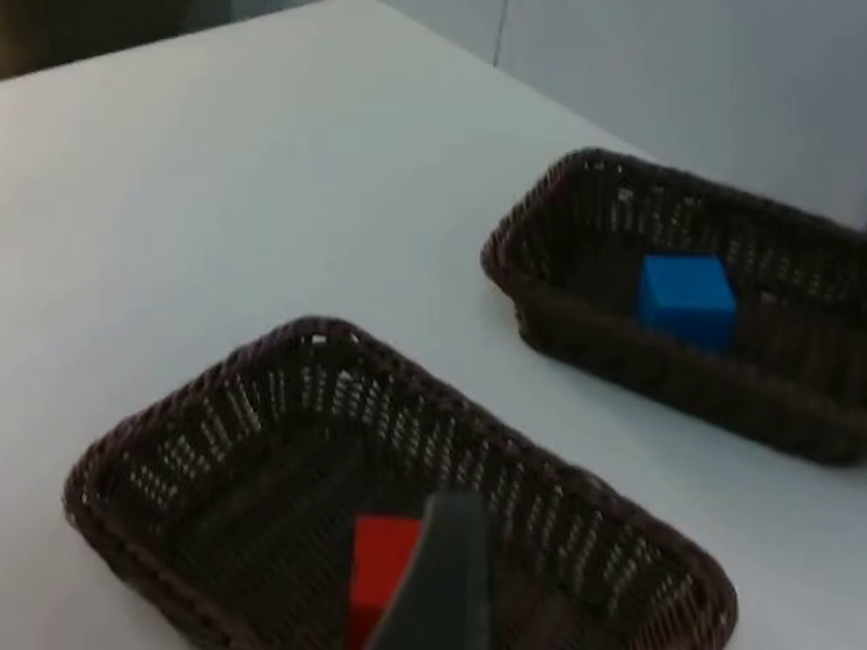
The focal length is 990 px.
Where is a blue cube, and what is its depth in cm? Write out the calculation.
Position in the image: (686, 302)
Edge pixels: (638, 301), (734, 306)
Apparent size = √((734 - 638)² + (306 - 301)²) = 96 px
True size ≈ 5.9 cm
Distance = focal length · true size / apparent size = 990 · 5.9 / 96 = 60.8 cm
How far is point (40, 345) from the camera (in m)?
0.643
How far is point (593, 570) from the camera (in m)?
0.504
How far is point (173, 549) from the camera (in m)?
0.519
